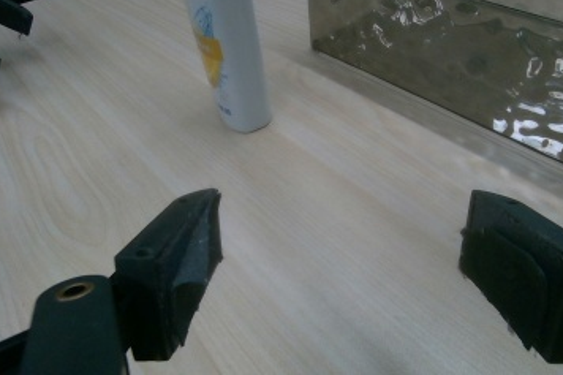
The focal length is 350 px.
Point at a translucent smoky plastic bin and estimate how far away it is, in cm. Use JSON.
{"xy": [540, 76], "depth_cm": 18.4}
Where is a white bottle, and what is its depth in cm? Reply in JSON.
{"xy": [222, 19], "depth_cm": 18.5}
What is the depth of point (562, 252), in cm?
6.6
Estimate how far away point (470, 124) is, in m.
0.236
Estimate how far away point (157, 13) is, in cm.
38.3
